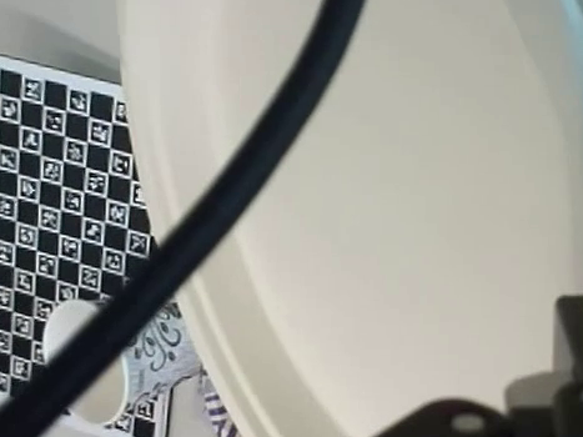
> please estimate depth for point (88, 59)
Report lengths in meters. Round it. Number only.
0.79
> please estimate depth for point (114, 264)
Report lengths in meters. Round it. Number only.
0.76
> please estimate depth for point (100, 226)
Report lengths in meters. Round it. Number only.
0.76
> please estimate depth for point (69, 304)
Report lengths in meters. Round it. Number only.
0.76
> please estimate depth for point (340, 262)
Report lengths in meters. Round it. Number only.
0.24
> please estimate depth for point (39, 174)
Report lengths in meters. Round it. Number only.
0.78
